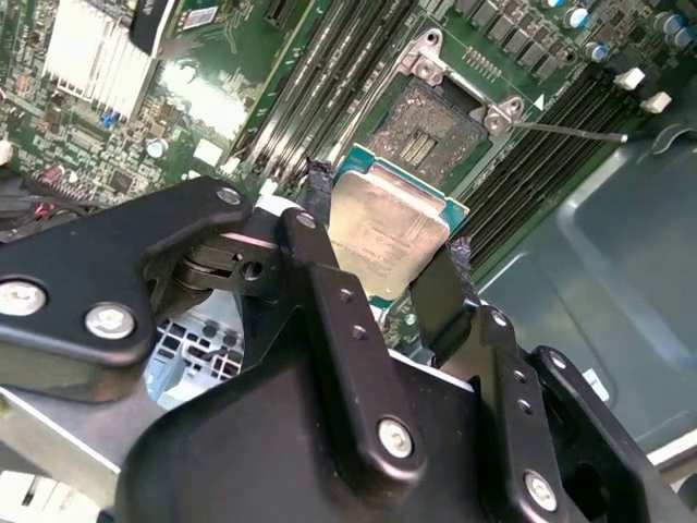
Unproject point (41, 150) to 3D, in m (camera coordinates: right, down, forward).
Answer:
(-0.174, -0.062, 0.244)

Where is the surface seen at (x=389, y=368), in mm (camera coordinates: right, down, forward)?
(7, 19, 74)

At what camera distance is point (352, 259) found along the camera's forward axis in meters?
0.150

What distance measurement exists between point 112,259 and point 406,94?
18.5 centimetres

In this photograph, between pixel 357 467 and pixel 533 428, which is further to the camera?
pixel 533 428

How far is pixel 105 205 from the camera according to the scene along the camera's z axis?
10.28 inches

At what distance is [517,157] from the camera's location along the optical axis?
0.780 feet

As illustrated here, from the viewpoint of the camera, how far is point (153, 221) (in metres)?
0.083

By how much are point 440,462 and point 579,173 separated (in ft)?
0.735

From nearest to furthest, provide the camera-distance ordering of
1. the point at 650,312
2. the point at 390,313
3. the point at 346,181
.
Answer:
the point at 346,181, the point at 650,312, the point at 390,313

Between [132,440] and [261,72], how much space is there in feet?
0.657

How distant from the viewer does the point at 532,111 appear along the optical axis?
0.226m

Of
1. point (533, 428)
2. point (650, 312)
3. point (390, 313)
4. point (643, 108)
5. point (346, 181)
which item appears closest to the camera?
point (533, 428)

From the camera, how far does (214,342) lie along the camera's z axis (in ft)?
1.065

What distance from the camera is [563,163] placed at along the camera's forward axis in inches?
9.44

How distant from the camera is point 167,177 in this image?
251mm

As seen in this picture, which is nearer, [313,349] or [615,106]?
[313,349]

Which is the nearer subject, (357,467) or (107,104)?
(357,467)

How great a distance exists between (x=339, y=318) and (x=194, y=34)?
15.7cm

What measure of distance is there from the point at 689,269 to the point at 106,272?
206 millimetres

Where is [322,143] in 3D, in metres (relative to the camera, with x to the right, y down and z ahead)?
(-0.013, -0.063, 0.236)

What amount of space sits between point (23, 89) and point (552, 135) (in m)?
0.282

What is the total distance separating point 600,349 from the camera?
188 mm
